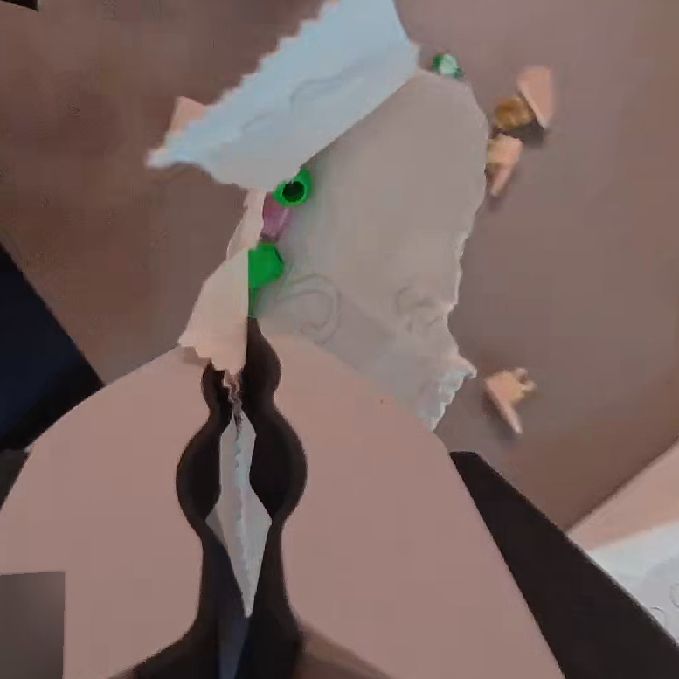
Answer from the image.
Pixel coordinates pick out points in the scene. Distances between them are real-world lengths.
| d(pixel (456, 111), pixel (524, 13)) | 4 in |
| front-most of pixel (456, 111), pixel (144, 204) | pixel (456, 111) |
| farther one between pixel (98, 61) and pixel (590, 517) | pixel (98, 61) |
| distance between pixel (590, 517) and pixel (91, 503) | 6 in |
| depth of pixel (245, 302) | 5 in |
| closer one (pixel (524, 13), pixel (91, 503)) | pixel (91, 503) |
